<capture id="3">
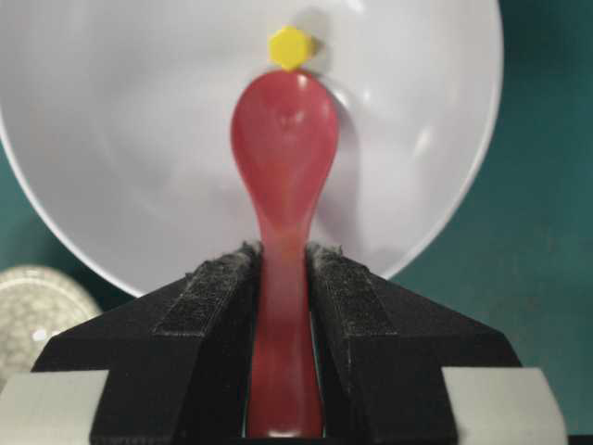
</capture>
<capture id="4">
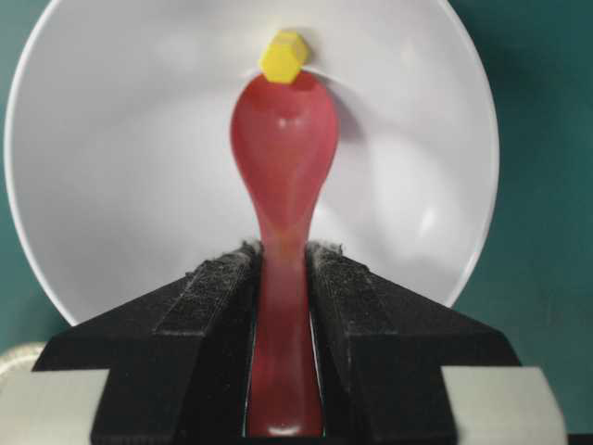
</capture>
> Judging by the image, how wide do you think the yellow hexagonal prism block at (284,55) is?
1.4 cm.
